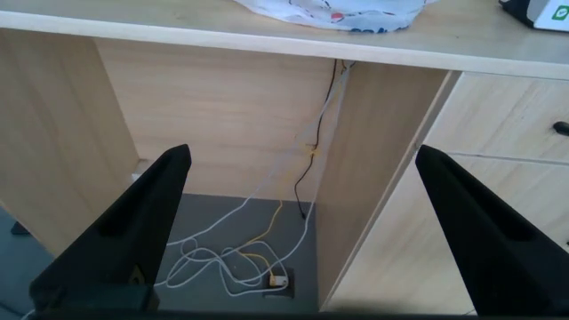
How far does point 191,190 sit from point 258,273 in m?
0.46

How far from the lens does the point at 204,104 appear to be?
97.6 centimetres

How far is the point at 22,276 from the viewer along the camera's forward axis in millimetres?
1068

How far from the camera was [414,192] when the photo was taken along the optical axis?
0.51 meters

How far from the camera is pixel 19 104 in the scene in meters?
0.63

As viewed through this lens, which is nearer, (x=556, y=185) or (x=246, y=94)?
(x=556, y=185)

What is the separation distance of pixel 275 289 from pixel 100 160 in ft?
2.38

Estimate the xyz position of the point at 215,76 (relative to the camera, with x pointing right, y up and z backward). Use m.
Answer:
(-0.205, 0.276, -0.901)

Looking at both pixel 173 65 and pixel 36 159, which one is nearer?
pixel 36 159

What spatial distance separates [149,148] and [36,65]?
1.610 feet

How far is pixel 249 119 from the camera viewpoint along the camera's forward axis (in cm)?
101.2

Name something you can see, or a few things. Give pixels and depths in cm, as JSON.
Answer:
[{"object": "bench", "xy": [222, 40], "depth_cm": 32.8}]

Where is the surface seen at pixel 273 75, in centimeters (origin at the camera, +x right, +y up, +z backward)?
(-3.0, 27.5, -89.1)

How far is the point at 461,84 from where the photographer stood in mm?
359

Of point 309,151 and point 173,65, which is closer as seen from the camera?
point 173,65

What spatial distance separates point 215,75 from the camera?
89.9 cm

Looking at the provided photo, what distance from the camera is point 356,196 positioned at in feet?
2.36

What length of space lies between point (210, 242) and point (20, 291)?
25.47 inches
